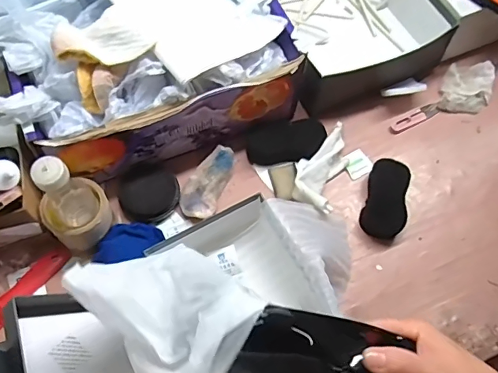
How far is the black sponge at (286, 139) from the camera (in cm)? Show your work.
Opposite edges: (246, 148), (327, 135)
Physical size ≈ 13.3 cm
Apparent size = √((327 − 246)² + (148 − 135)²) = 82 px
Focal length ≈ 460 px
Distance from the camera = focal length × physical size / apparent size = 460 × 13.3 / 82 = 74.6 cm
